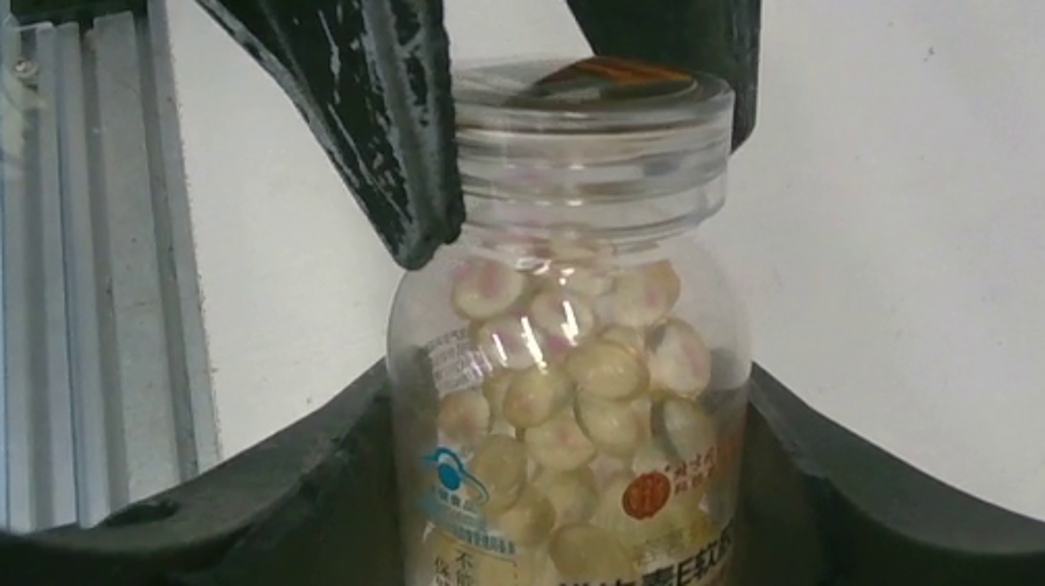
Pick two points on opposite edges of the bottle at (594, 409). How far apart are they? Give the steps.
Physical span ~ 4.7 cm
Edges: (393, 409), (744, 409)
Apparent span = 744 - 393 = 351 px
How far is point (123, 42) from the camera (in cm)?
44.9
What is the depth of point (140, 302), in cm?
38.3
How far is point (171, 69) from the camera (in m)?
0.44
